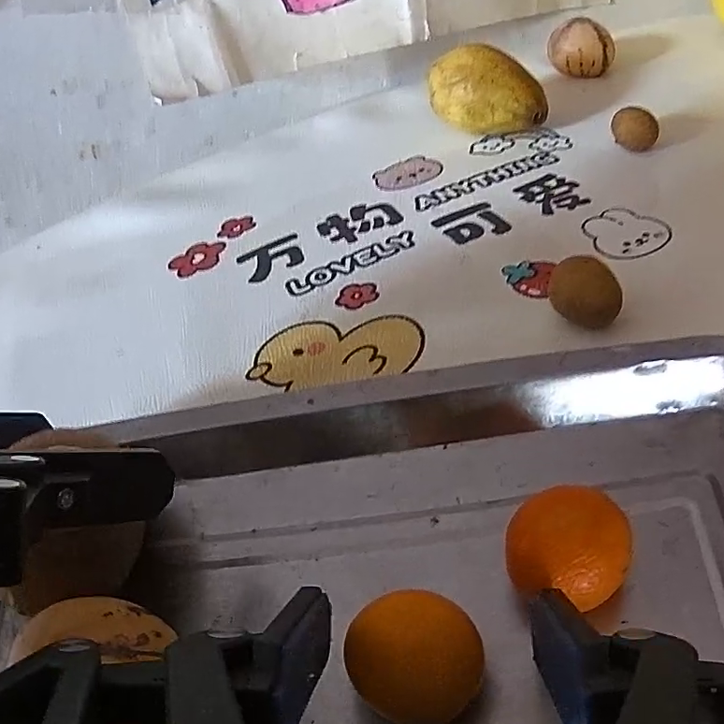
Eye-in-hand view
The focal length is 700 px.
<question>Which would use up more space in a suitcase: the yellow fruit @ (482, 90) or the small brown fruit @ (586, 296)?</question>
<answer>the yellow fruit</answer>
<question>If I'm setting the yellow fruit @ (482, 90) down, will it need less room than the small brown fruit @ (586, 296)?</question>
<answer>no</answer>
